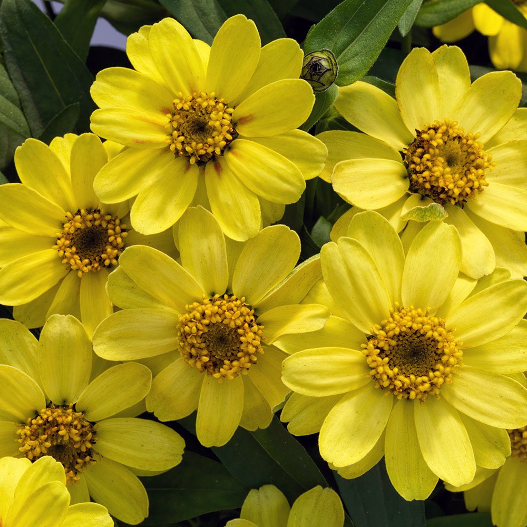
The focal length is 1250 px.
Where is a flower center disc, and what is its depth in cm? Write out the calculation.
Position in the image: (411, 353)
Endpoints: (363, 344), (460, 364)
Apparent size = sqrt((460 - 363)^2 + (364 - 344)^2) = 99 px
True size ≈ 1.6 cm
Distance = focal length * true size / apparent size = 1250 * 1.6 / 99 = 20.2 cm
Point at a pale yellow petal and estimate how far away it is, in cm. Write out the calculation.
Position in the image: (406, 455)
Endpoints: (397, 403), (416, 499)
Apparent size = sqrt((416 - 397)^2 + (499 - 403)^2) = 98 px
True size ≈ 1.6 cm
Distance = focal length * true size / apparent size = 1250 * 1.6 / 98 = 20.4 cm
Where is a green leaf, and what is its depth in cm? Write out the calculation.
Position in the image: (267, 459)
Endpoints: (177, 421), (327, 484)
Apparent size = sqrt((327 - 177)^2 + (484 - 421)^2) = 163 px
True size ≈ 2.9 cm
Distance = focal length * true size / apparent size = 1250 * 2.9 / 163 = 22.2 cm
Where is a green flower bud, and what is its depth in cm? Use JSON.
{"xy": [320, 69], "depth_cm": 20.6}
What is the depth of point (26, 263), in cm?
21.5
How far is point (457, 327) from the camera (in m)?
0.210
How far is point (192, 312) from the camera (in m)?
0.210
